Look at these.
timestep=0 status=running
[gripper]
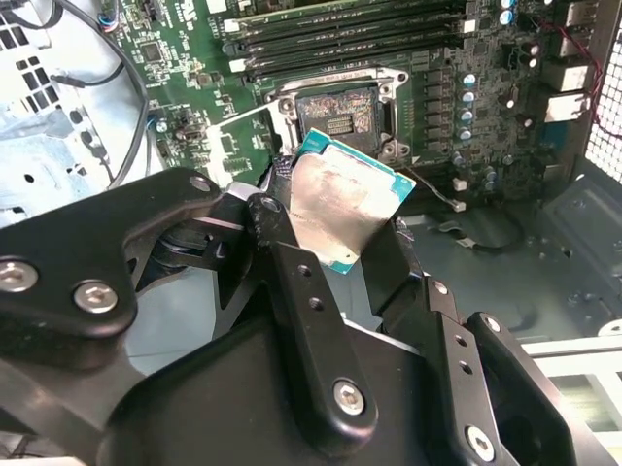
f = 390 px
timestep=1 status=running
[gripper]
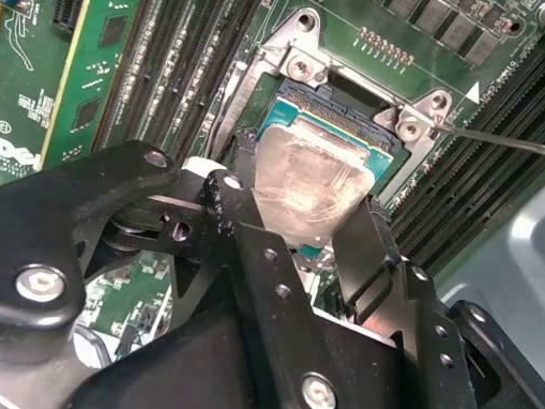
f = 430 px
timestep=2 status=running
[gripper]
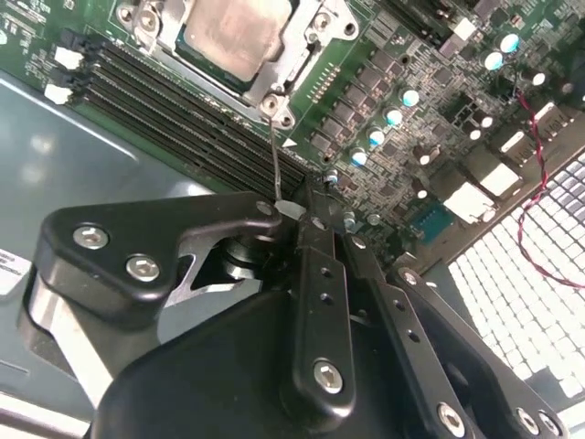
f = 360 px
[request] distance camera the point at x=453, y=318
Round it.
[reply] about 10 centimetres
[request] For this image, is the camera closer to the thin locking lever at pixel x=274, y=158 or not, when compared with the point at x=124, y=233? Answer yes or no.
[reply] no
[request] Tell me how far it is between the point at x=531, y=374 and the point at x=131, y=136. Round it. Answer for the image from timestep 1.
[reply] about 15 centimetres
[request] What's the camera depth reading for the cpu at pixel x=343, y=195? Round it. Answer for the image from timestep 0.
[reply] about 14 centimetres
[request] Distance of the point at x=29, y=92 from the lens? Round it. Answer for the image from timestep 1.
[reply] about 15 centimetres
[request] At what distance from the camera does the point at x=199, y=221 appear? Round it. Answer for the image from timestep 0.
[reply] about 10 centimetres
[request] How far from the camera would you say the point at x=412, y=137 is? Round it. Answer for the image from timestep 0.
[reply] about 30 centimetres
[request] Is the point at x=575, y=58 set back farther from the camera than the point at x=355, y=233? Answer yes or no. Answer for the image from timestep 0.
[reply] yes
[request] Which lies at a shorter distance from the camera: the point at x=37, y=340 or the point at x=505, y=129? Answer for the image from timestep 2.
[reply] the point at x=37, y=340
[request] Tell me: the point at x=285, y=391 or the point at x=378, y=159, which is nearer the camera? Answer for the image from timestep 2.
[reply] the point at x=285, y=391
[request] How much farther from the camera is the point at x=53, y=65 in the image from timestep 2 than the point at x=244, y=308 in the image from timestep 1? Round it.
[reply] 12 centimetres
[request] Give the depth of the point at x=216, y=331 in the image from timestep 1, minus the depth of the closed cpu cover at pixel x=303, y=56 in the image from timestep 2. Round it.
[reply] -11 centimetres
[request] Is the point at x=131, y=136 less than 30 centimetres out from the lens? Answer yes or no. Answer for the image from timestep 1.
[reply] yes
